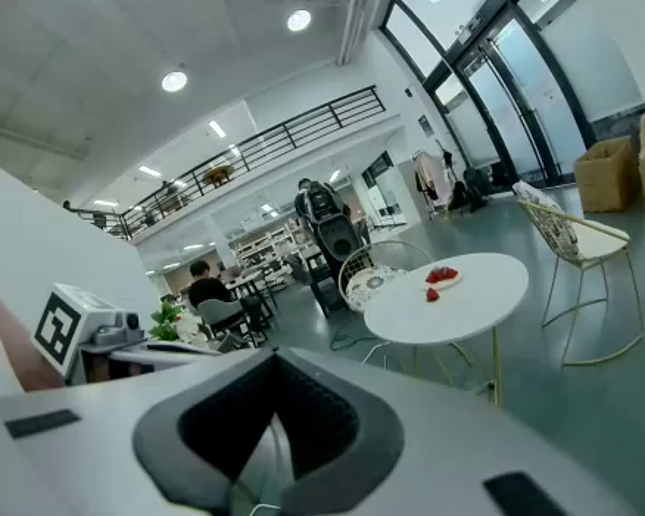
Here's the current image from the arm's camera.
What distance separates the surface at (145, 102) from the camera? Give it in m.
3.19 m
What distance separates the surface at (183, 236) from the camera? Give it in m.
4.88 m
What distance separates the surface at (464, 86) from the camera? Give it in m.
3.07 m
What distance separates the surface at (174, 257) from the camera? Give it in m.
4.91 m
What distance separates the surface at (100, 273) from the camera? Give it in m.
2.07 m
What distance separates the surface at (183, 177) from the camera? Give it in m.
4.82 m
